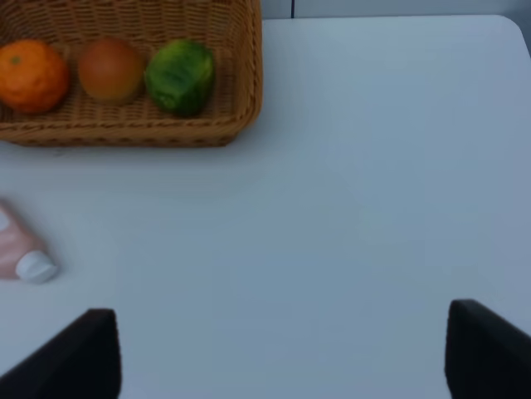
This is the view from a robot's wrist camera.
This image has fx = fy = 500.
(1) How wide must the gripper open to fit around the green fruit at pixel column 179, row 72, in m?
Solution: 0.063 metres.
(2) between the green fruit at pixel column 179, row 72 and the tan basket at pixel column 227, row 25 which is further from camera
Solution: The tan basket.
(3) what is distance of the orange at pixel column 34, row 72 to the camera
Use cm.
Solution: 48.3 centimetres.
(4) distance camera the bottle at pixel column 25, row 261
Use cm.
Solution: 42.7 centimetres.
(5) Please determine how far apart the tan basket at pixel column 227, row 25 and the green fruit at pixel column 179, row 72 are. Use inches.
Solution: 4.4 inches.
